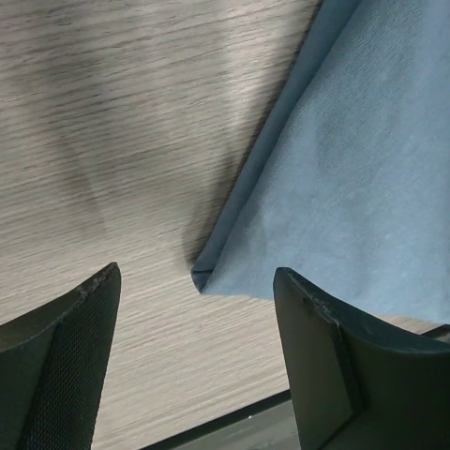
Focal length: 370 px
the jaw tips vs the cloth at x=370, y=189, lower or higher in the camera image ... lower
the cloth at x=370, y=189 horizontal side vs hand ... right
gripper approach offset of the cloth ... 4 centimeters
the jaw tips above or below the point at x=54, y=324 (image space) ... above
